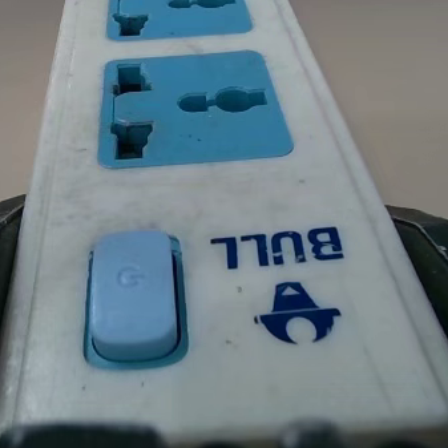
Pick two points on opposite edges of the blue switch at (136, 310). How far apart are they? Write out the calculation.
True size: about 1.7 cm
Edges: (136, 231), (136, 367)
Size in the image = 367 - 231 = 136 px
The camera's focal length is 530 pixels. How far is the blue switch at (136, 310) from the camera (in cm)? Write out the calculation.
Depth = focal length * true size / size in the image = 530 * 1.7 / 136 = 6.6 cm
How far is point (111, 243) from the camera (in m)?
0.070
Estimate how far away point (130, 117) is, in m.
0.092
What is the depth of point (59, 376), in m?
0.062
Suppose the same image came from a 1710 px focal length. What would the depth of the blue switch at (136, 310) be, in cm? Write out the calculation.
Depth = focal length * true size / size in the image = 1710 * 1.7 / 136 = 21.4 cm
